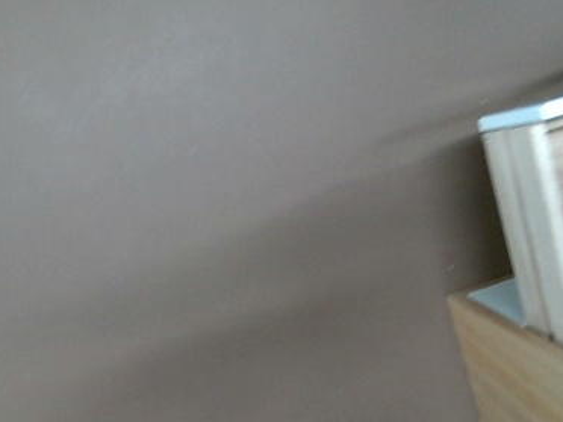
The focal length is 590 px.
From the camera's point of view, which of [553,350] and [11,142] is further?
[11,142]

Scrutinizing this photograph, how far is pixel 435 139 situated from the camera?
0.541 metres

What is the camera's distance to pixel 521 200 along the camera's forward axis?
16.10 inches

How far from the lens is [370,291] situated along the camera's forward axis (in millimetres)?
547

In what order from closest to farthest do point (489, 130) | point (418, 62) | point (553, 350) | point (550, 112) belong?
point (550, 112) < point (553, 350) < point (489, 130) < point (418, 62)

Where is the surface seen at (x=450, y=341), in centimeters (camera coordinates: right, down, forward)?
(15.8, 12.3, 56.2)

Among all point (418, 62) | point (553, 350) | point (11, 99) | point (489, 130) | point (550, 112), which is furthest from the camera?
point (418, 62)

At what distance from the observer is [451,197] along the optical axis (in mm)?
548

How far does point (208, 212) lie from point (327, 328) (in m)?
0.155

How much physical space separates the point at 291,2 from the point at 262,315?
0.885 ft

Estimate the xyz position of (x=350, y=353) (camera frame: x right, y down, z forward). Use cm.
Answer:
(6.4, 13.4, 54.9)

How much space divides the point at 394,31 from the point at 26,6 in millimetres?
307

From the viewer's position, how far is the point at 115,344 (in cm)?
51.3

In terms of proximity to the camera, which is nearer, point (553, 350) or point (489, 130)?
point (553, 350)

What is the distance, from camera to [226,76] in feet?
1.658

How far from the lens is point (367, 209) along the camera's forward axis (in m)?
0.538

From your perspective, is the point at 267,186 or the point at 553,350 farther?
the point at 267,186

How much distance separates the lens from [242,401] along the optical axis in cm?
53.6

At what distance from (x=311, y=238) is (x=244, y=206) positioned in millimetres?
67

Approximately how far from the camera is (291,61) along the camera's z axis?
0.514 metres

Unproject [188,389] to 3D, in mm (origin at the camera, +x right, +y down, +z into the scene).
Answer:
(-86, 166, 527)

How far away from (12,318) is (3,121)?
6.78 inches

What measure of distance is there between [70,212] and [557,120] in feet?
1.220
